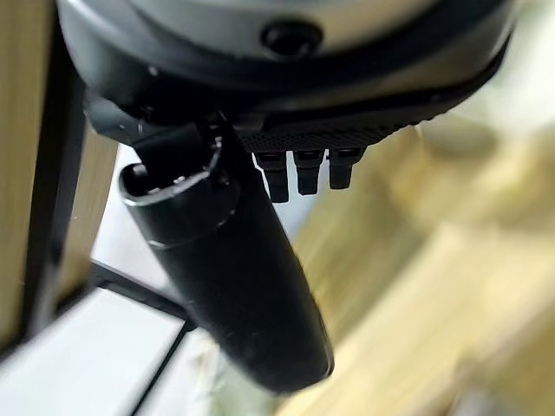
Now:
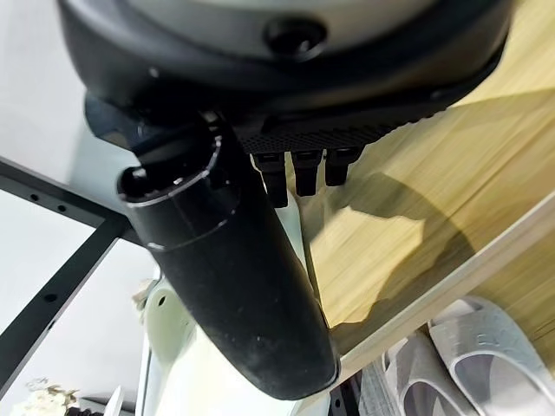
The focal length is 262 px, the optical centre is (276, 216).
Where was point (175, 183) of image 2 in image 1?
on the gripper
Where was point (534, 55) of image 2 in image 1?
[400, 335]
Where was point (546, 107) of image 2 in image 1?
[396, 373]
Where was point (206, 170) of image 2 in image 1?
on the gripper
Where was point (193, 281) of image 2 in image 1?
on the gripper
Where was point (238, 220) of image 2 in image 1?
on the gripper
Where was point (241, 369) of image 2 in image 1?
on the gripper
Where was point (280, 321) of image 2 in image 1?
on the gripper
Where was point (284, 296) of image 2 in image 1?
on the gripper
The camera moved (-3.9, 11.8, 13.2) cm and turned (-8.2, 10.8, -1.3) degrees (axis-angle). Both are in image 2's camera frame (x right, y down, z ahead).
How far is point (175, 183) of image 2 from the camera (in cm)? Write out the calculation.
In image 1: it moves with the camera, so can't triangulate
Depth by eye ≈ 5.8 cm
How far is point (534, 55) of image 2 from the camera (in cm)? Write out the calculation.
In image 1: (400, 335)
Lens distortion: too large to triangulate
Depth by eye ≈ 9.1 cm
